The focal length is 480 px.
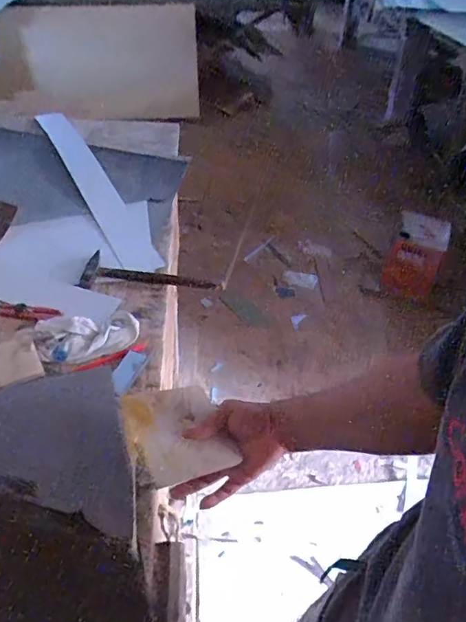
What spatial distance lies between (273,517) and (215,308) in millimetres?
832

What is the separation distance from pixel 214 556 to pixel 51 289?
858 mm

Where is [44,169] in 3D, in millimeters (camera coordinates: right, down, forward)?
(-488, -366, 1253)

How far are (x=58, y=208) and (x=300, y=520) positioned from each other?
1.09 m

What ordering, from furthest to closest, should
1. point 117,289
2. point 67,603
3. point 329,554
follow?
point 329,554 → point 117,289 → point 67,603

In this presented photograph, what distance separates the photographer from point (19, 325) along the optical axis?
0.85 meters

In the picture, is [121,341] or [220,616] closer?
[121,341]

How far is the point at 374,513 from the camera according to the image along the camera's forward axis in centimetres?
138.4

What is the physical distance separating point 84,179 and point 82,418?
67.1 centimetres

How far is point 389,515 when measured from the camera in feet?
4.53

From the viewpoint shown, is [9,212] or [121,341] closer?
[121,341]

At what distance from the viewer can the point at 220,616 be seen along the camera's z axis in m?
1.23

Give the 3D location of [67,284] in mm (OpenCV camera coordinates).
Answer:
(-311, -50, 913)

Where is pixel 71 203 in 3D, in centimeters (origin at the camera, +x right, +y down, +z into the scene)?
(-41.0, -27.2, 122.8)

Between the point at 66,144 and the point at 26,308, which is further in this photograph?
the point at 66,144

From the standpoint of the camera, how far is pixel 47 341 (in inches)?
32.49

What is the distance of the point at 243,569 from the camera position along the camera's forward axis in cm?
131.0

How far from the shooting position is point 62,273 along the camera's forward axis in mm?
938

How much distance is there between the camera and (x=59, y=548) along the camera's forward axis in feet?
2.06

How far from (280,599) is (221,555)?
0.19m

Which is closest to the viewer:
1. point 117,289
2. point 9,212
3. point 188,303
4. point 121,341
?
point 121,341

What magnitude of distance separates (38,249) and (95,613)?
69.8cm

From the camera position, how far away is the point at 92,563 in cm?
62.8
